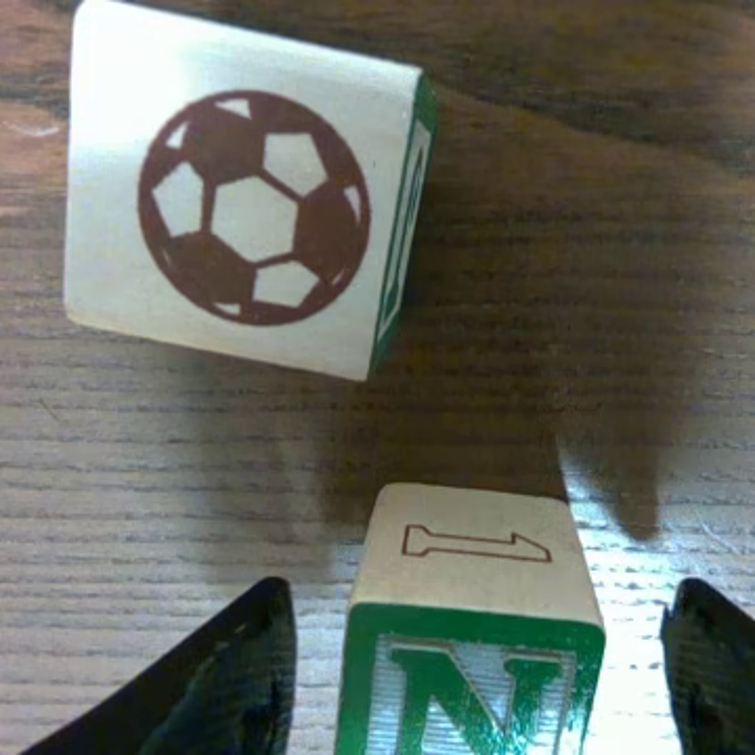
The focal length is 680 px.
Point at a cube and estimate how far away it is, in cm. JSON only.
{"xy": [477, 630], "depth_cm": 7.5}
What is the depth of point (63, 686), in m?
0.115
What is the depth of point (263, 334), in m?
0.066
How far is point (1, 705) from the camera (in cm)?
11.6
